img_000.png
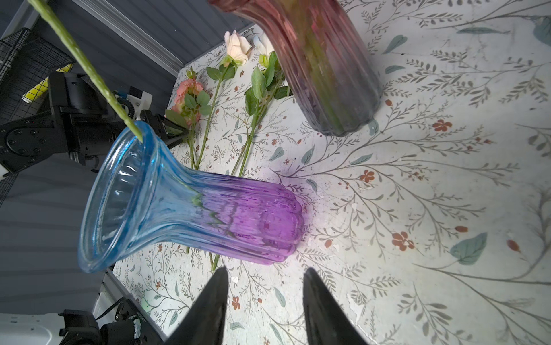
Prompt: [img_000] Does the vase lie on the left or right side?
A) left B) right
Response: A

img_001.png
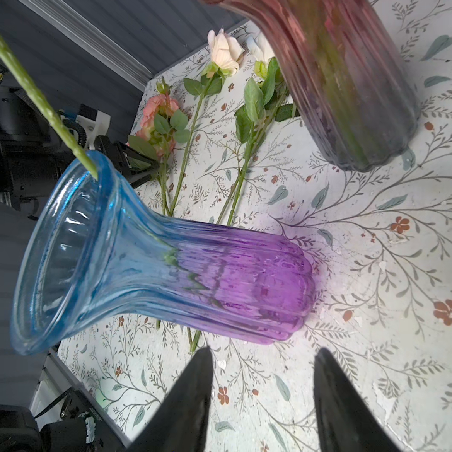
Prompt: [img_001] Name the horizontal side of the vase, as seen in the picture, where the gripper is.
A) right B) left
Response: A

